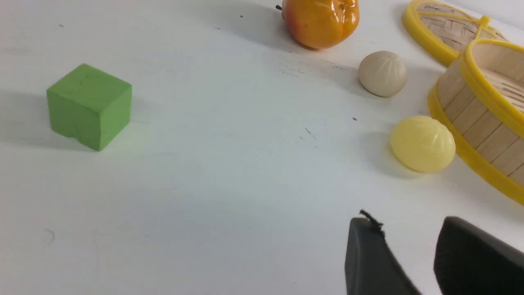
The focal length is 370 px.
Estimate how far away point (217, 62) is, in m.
0.349
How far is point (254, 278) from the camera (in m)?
0.215
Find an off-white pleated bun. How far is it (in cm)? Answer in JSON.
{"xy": [383, 74], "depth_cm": 37.8}
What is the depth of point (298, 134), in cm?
31.5
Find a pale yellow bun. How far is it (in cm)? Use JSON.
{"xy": [422, 143], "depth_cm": 30.9}
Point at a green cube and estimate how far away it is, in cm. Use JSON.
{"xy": [90, 105], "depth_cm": 21.7}
